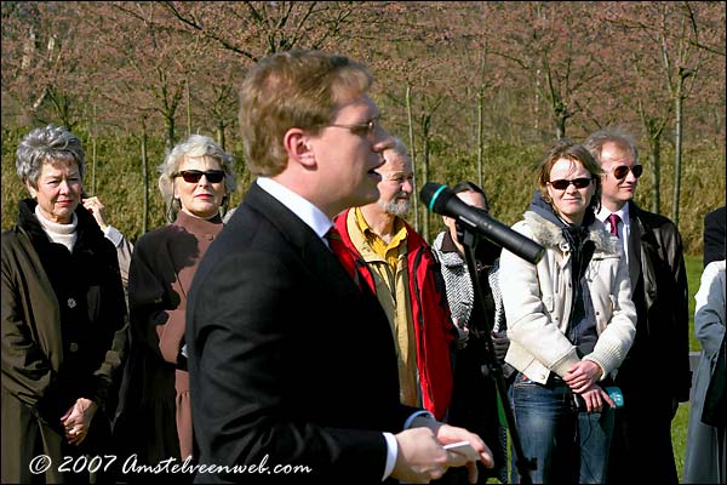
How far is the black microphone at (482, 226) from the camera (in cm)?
324.0
